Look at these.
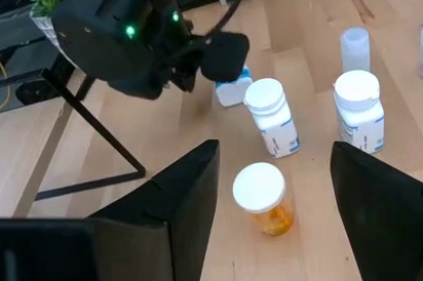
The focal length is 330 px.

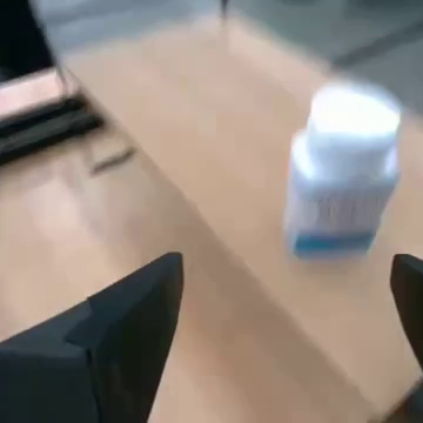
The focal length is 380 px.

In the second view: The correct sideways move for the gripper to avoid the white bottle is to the left.
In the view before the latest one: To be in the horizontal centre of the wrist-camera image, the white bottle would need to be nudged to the left.
